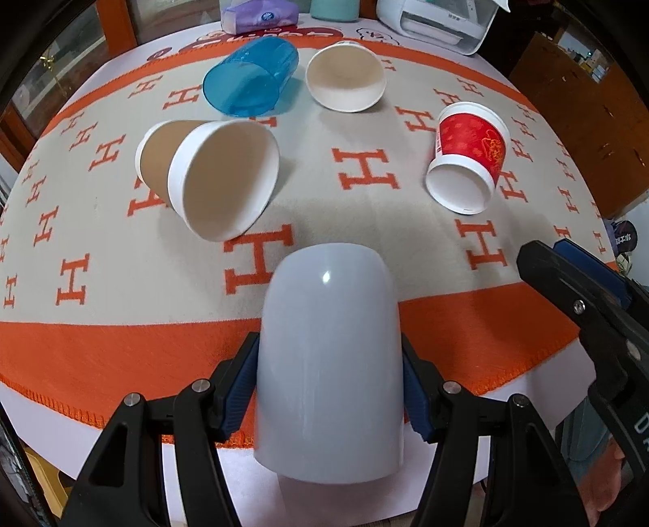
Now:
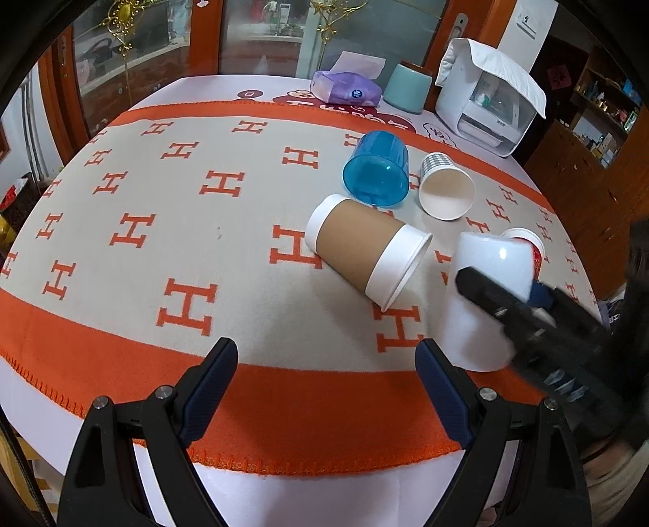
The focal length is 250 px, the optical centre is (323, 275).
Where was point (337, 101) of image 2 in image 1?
[246, 30]
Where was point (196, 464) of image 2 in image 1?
[93, 427]
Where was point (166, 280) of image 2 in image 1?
[61, 262]
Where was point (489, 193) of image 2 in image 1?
[439, 83]
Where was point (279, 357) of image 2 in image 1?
[128, 314]
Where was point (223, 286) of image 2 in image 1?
[92, 253]
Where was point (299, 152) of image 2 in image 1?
[182, 92]
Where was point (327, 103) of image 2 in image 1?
[235, 35]
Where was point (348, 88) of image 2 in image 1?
[256, 14]
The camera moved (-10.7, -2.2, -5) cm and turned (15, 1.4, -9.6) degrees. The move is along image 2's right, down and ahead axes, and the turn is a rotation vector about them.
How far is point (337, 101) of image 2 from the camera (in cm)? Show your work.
Same point in image 1: (246, 30)
Lens distortion: too large to triangulate
Depth by eye: about 42.9 cm
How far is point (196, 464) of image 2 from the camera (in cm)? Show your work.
Same point in image 1: (93, 427)
Lens distortion: too large to triangulate
Depth by eye: about 11.3 cm
